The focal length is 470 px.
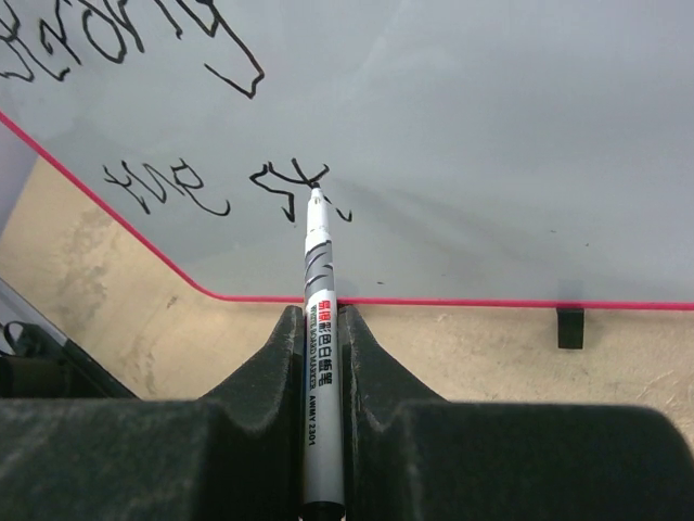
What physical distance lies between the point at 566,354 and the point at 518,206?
119 millimetres

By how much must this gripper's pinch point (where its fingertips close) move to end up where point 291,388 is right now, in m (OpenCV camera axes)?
(-0.003, -0.005, -0.061)

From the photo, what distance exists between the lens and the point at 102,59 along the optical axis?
7.82 inches

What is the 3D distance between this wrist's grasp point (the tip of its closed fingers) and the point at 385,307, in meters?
0.20

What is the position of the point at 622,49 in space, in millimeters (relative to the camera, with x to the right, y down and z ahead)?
(84, -64, 146)

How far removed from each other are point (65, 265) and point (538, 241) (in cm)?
50.4

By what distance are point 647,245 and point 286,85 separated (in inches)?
6.80

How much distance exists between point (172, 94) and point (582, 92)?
0.16m

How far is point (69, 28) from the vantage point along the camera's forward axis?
0.622ft

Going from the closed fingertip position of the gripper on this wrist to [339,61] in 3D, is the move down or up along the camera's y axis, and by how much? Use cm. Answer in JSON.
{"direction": "up", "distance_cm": 10.1}

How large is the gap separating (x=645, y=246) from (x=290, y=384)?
194 millimetres

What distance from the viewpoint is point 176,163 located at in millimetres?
246

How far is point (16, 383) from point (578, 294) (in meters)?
0.45

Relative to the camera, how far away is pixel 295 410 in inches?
3.37

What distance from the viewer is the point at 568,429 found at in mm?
34

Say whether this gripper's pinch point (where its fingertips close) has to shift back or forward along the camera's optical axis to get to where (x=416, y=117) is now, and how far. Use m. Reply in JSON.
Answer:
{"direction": "forward", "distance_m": 0.038}

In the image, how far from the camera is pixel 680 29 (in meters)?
0.14

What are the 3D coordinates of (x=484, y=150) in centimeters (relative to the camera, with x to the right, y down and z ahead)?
(5.5, -4.4, 19.1)

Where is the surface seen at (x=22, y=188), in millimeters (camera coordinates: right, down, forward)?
(-451, -100, 631)

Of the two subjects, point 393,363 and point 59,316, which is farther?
point 59,316

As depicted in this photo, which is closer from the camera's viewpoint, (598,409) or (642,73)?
(598,409)

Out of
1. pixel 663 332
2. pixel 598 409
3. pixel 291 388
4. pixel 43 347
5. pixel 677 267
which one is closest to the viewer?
pixel 598 409

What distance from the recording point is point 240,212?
0.888 ft

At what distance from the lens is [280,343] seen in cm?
10.8

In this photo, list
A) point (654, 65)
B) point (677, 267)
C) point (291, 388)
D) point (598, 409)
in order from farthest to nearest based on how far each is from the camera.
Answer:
1. point (677, 267)
2. point (654, 65)
3. point (291, 388)
4. point (598, 409)

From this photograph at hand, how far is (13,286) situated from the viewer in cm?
55.5
